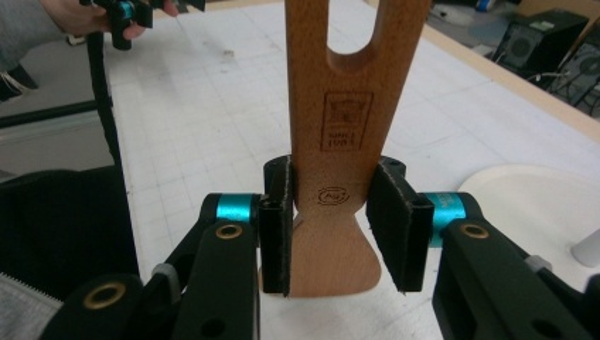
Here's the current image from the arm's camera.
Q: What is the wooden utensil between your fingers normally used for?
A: Stirring or turning food while cooking
Q: Estimate depth: the slotted spatula at (333, 128). (Unit: meters) Roughly is fine.
A: About 0.08m
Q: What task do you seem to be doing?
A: Gripping and holding up a wooden utensil
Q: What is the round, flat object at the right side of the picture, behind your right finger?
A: It looks like a white plate.
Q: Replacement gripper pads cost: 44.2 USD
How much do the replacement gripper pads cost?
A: The replacement gripper pads cost 44.2 USD.
